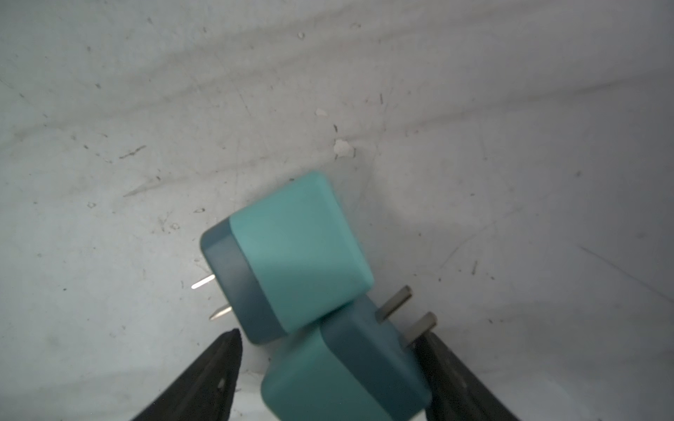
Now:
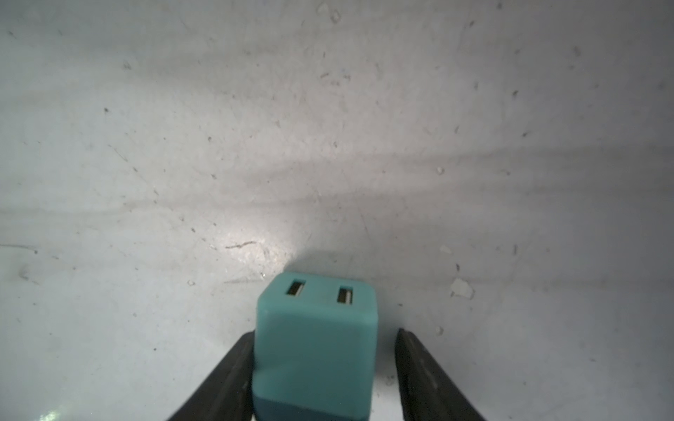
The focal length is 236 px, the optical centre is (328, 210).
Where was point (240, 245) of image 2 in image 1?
[133, 152]
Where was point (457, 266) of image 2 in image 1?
[335, 127]
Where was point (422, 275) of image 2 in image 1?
[306, 144]
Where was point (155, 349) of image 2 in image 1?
[65, 290]
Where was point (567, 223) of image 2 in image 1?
[419, 62]
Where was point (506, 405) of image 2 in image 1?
[410, 261]
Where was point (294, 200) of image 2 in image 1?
[176, 94]
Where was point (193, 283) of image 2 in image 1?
[93, 204]
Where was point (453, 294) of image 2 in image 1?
[337, 156]
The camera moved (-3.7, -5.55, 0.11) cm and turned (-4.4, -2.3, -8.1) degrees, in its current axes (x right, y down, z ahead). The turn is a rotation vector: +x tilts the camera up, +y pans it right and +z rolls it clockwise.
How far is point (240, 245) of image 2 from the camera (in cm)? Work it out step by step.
Match in image 1: (133, 152)
Lens distortion: small
With the camera's turn undone = (133, 152) rotated by (4.4, 2.3, 8.1) degrees = (155, 108)
Parallax in y = 108 − 245 = -137 px
Pixels from centre = 108 − 210 = -102 px
Depth = (focal length × move down − pixels from centre × move ahead) / parallax = (236 × (-5.55) − (-102) × 0.11) / (-137) = (-1309.8 − (-11.22)) / (-137) = -1298.58 / (-137) = 9.5 cm
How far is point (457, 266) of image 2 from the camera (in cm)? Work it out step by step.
Match in image 1: (335, 127)
Lens distortion: small
With the camera's turn undone = (335, 127) rotated by (4.4, 2.3, 8.1) degrees = (358, 108)
Parallax in y = 108 − 266 = -158 px
Pixels from centre = 108 − 210 = -102 px
Depth = (focal length × move down − pixels from centre × move ahead) / parallax = (236 × (-5.55) − (-102) × 0.11) / (-158) = (-1309.8 − (-11.22)) / (-158) = -1298.58 / (-158) = 8.2 cm
